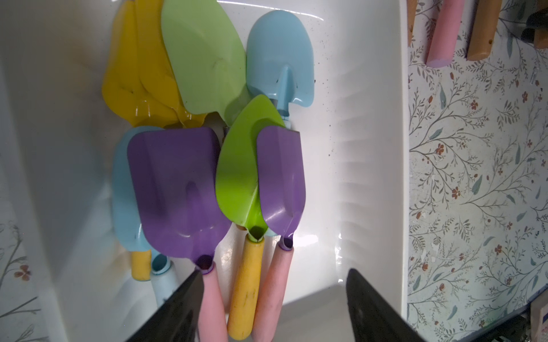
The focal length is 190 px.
**Question:** Treating the picture as a map oriented with north at the top, which is further south: the purple blade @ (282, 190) or the yellow handle @ (248, 277)?
**Answer:** the yellow handle

**Question:** Turn the image a quarter turn anticlockwise: which of the yellow handle @ (248, 277) or the purple blade is then nearer the left-hand edge?
**Answer:** the purple blade

**Question:** If you covered the half of the photo that doesn't show the purple shovel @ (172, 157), which half would stay visible, right or left?
**Answer:** left

**Question:** To touch the purple blade and then the purple shovel, should the gripper travel to the left or right?
**Answer:** left

